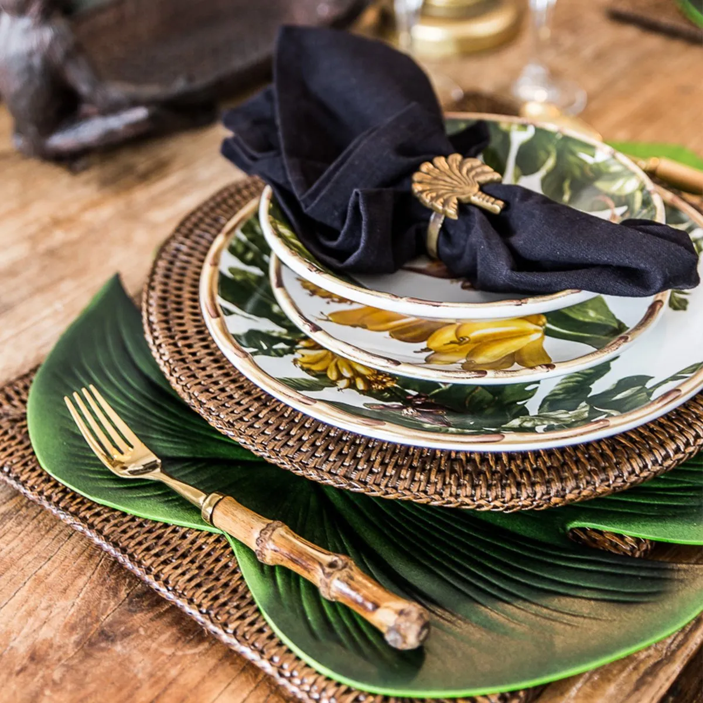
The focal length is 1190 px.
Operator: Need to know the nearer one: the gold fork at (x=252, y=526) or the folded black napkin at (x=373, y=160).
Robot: The gold fork
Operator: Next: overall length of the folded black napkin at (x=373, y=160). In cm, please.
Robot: 25.1 cm
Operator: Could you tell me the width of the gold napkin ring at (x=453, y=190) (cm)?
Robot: 4.5 cm
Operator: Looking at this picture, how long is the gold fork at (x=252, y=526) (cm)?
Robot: 18.7 cm
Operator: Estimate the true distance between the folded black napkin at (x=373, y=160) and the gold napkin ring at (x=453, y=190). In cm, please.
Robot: 4.5 cm
